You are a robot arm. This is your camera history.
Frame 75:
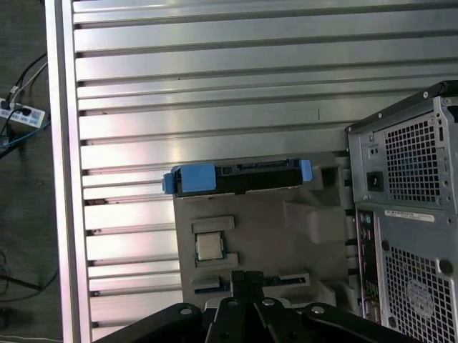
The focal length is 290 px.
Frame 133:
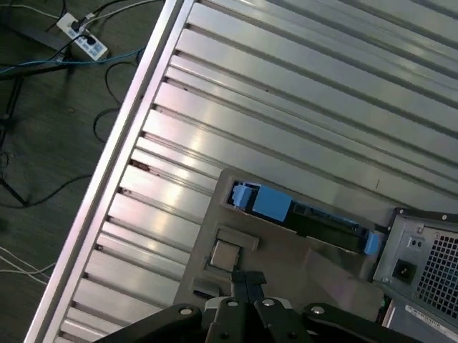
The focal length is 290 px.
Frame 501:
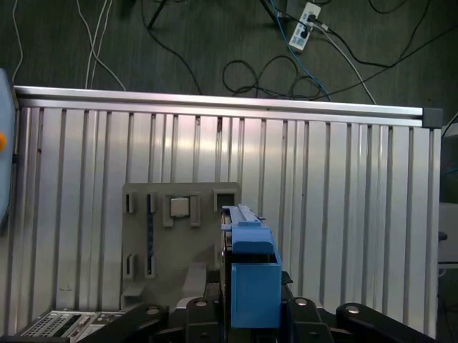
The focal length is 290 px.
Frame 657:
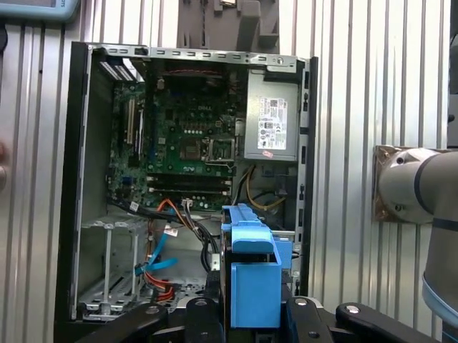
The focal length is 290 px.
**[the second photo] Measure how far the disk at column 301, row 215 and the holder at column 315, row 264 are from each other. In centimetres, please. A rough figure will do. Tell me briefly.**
Roughly 14 cm.

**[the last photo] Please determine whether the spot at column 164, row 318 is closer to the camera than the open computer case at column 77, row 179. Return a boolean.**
true

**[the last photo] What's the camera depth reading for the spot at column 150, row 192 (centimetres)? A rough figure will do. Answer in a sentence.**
Its depth is about 54 cm.

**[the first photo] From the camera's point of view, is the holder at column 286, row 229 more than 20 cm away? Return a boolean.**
true

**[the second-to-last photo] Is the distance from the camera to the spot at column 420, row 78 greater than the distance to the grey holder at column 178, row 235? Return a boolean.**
true

